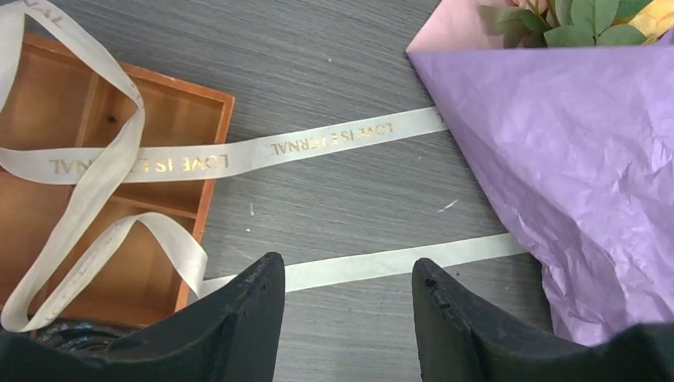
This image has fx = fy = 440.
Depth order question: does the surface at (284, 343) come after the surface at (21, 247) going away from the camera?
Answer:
yes
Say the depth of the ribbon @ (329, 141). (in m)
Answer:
around 0.385 meters
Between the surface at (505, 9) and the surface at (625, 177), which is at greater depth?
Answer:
the surface at (505, 9)
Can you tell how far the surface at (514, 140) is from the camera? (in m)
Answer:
around 0.365 meters
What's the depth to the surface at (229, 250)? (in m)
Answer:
around 0.366 meters
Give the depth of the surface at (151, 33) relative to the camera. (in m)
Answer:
around 0.342 meters
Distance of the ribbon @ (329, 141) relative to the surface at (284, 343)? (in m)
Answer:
around 0.183 meters
